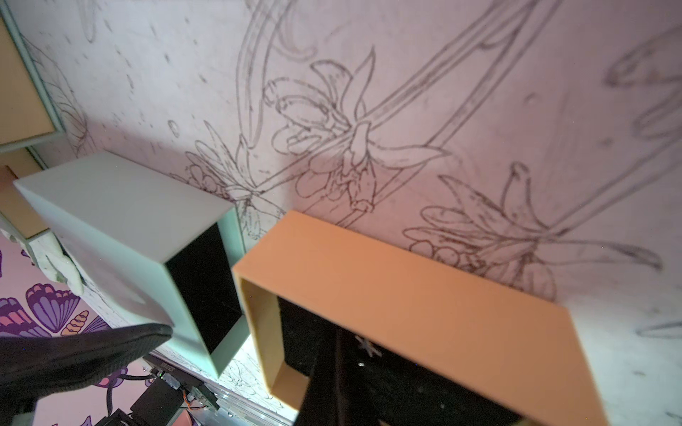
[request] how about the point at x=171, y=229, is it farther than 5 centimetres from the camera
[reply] Yep
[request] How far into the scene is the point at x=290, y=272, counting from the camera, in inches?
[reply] 2.7 inches
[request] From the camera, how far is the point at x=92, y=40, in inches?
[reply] 3.6 inches
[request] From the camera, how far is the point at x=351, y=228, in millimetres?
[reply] 84 millimetres
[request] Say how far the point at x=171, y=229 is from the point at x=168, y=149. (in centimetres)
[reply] 3.8 centimetres
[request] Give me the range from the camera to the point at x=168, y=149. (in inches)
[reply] 4.2 inches
